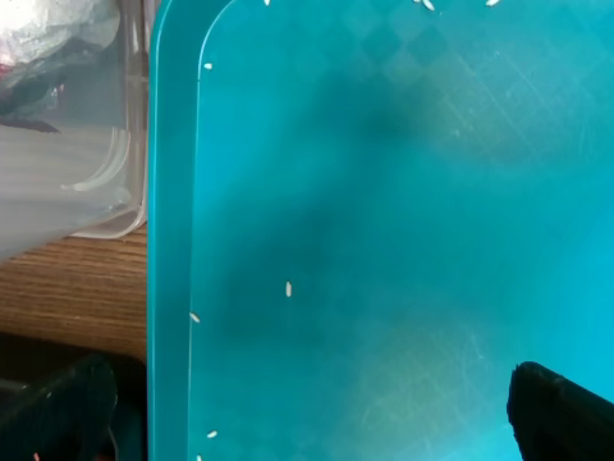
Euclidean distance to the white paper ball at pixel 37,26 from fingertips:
14.4 cm
